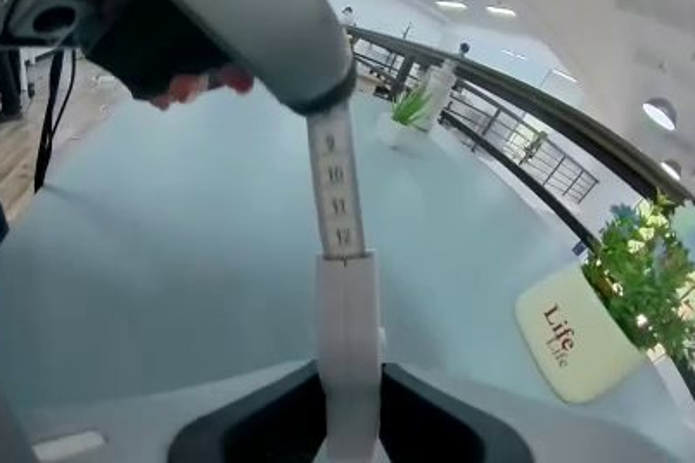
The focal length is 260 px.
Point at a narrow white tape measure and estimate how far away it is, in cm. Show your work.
Location: (331, 130)
Edges: (313, 184), (356, 179)
Apparent span = sqrt((356 - 313)^2 + (184 - 179)^2) = 43 px
Real span ≈ 1.5 cm
Depth = focal length * real span / apparent span = 260 * 1.5 / 43 = 9.1 cm
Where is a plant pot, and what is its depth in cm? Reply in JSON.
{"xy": [580, 351], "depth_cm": 16.6}
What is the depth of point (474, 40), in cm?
399.2
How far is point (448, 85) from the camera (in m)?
0.600
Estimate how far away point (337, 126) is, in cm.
8.7
